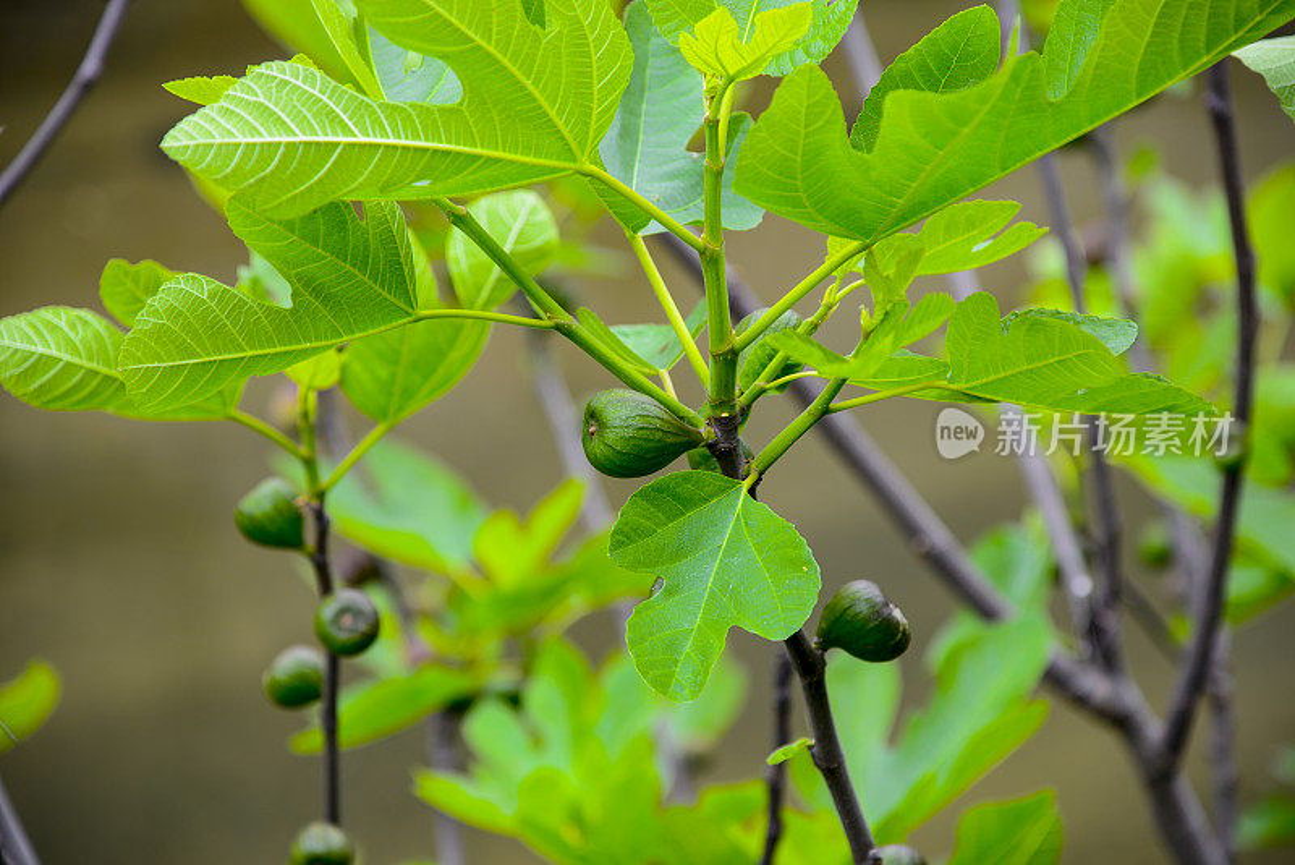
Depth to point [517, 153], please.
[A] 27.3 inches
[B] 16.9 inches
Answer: [B] 16.9 inches
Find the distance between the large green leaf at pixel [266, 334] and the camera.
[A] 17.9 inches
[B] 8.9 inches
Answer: [A] 17.9 inches
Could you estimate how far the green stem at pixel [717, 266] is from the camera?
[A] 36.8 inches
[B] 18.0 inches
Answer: [B] 18.0 inches
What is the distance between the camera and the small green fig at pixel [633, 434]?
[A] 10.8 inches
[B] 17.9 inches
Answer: [B] 17.9 inches
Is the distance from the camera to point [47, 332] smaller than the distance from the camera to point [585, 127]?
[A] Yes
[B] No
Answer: [B] No
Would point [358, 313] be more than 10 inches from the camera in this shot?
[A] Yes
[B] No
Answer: [A] Yes
